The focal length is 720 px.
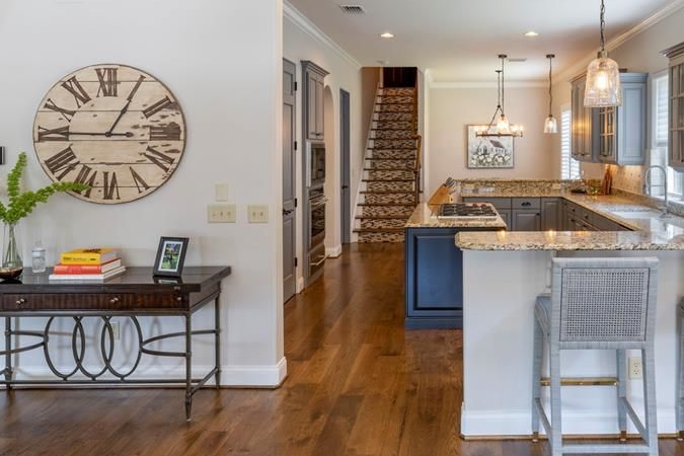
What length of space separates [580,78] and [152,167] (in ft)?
17.9

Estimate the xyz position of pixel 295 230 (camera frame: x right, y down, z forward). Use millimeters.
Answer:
(-443, 23, 7060)

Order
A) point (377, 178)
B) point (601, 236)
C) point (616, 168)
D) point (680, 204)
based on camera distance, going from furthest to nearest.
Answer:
point (377, 178) > point (616, 168) > point (680, 204) > point (601, 236)

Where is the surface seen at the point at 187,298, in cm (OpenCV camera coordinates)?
(-80, 37, 389)

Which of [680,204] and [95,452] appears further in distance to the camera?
[680,204]

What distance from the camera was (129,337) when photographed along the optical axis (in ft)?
14.7

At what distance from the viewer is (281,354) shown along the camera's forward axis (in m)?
4.53

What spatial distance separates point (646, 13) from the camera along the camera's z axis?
6.30m

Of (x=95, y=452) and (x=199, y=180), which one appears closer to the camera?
(x=95, y=452)

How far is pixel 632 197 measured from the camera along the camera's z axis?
745 cm

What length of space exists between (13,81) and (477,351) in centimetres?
310

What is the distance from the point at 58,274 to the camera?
13.3 feet

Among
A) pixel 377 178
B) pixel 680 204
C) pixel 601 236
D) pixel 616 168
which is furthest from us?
pixel 377 178

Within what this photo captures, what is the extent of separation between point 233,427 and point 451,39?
5.40 meters

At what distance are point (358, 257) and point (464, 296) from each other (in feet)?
20.1

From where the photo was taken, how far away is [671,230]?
4.16m

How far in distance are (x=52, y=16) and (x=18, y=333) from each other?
186 cm

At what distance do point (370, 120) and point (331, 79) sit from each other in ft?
12.5

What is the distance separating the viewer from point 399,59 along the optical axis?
31.3 ft

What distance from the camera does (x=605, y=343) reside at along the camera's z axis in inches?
113

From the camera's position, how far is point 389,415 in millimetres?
3854

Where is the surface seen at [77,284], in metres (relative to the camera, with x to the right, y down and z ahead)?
(-1.38, 0.29, 3.92)
